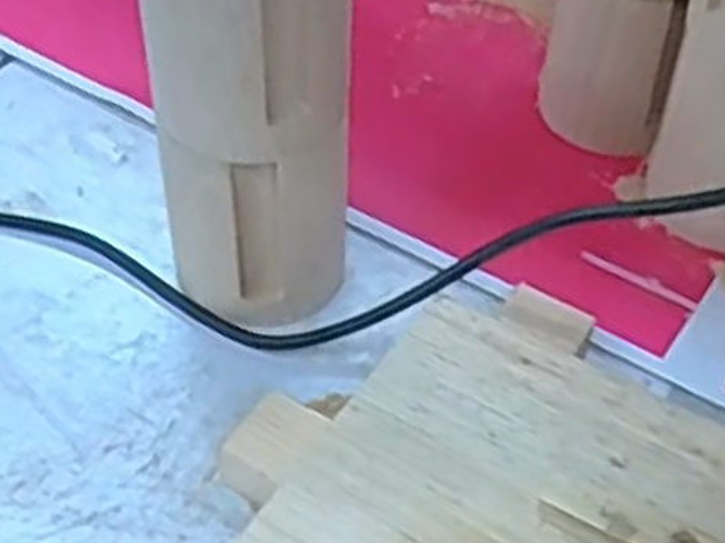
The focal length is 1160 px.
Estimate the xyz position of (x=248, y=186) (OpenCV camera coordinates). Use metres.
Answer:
(-0.046, -0.034, 0.462)

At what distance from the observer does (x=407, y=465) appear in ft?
1.446

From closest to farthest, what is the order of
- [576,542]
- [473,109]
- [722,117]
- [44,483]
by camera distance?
[576,542] < [44,483] < [722,117] < [473,109]

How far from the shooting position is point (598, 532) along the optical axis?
0.415 meters

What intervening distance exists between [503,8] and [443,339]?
284 millimetres

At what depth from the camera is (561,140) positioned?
61.0cm

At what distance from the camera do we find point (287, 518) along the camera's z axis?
42.4 centimetres

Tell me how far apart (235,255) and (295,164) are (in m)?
0.055

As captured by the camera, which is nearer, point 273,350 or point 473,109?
point 273,350

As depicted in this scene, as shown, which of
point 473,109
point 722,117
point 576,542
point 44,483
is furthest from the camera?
point 473,109

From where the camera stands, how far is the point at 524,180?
593 millimetres

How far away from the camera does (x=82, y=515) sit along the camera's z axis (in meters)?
0.455

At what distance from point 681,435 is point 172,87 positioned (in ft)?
0.771

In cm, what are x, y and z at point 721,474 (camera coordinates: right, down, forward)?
(13.4, 7.6, 43.8)

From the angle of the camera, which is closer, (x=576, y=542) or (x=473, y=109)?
(x=576, y=542)

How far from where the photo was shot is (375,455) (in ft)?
1.459

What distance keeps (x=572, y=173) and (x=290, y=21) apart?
23.1 cm

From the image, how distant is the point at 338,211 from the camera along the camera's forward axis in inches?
20.08

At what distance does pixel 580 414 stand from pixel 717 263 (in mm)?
145

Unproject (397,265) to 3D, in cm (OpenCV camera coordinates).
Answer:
(1.7, -0.3, 55.2)

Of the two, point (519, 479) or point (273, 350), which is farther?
point (273, 350)

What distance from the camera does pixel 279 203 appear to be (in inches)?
18.48

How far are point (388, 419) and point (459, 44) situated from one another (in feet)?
0.937
